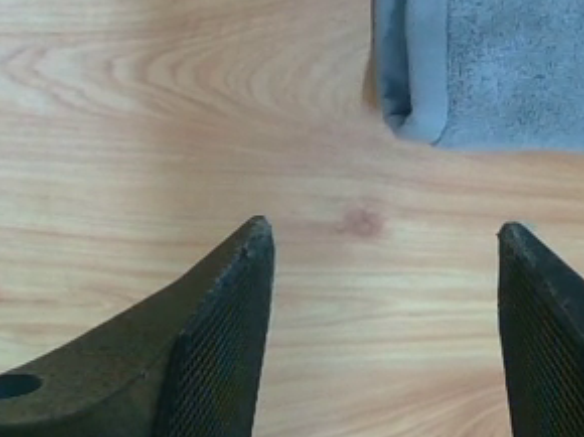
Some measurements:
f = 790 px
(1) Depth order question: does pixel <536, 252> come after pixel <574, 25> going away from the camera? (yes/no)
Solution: No
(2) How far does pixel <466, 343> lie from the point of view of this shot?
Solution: About 330 mm
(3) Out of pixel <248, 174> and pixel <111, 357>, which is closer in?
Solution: Pixel <111, 357>
